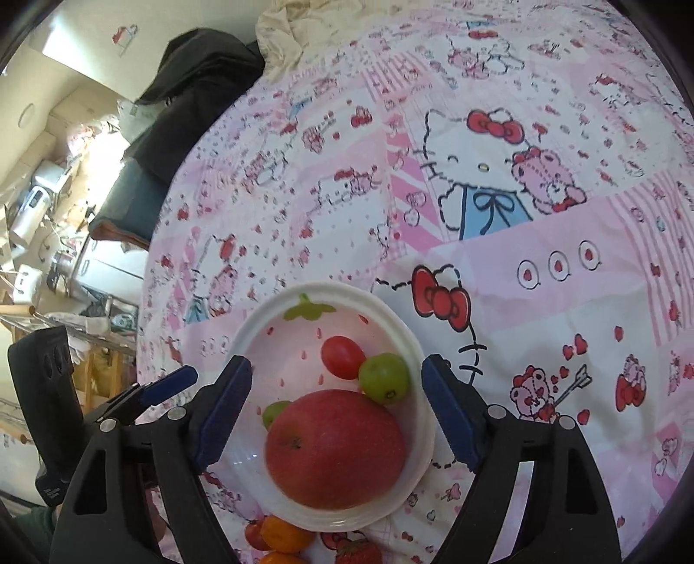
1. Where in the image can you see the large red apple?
(334, 448)
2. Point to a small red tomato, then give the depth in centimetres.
(342, 356), 18.0 centimeters
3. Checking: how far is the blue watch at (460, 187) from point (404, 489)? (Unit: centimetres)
I can't answer that: there isn't a blue watch in the photo.
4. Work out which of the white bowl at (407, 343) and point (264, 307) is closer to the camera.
The white bowl at (407, 343)
